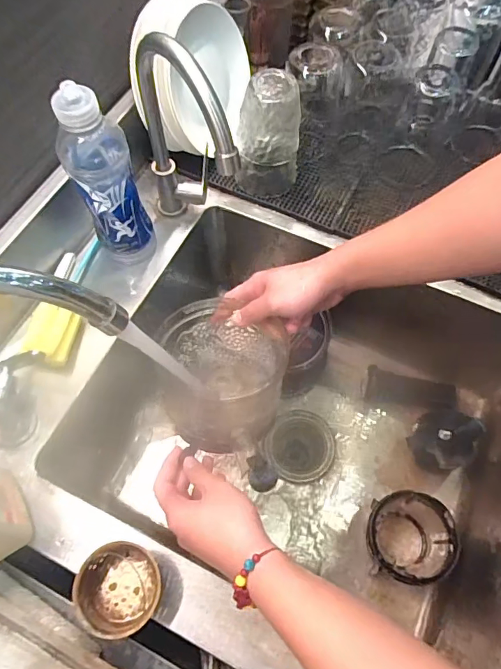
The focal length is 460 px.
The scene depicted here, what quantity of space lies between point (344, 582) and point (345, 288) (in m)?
0.411

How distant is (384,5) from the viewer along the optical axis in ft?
2.115

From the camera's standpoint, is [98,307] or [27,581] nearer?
[98,307]

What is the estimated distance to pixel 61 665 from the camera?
329mm

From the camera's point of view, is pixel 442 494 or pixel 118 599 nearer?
pixel 118 599

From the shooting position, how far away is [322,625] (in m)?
0.314

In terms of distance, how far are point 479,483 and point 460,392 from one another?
140 millimetres

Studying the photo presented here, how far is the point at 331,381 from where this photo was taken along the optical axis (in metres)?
0.759

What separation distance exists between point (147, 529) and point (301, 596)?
36.7 cm

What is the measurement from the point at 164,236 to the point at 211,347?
189 mm

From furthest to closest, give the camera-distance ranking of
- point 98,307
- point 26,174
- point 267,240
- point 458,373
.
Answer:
point 458,373 > point 267,240 > point 26,174 > point 98,307

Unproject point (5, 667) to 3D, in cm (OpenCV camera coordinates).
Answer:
(-15.4, 20.9, 28.9)

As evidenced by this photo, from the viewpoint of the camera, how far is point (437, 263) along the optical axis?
0.421 m

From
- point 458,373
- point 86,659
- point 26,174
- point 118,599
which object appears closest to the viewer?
point 86,659

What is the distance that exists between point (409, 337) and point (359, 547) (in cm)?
33.3

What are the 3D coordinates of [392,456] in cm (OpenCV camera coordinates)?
(22.0, 18.9, 71.4)

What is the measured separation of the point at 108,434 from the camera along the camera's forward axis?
2.312ft

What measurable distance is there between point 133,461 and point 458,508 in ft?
1.603

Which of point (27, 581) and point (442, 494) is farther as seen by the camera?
point (442, 494)

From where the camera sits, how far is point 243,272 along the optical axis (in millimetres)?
781

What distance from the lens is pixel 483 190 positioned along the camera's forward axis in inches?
14.85

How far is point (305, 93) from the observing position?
677 mm

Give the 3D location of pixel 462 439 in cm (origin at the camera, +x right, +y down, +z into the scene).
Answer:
(29.4, 14.5, 63.7)
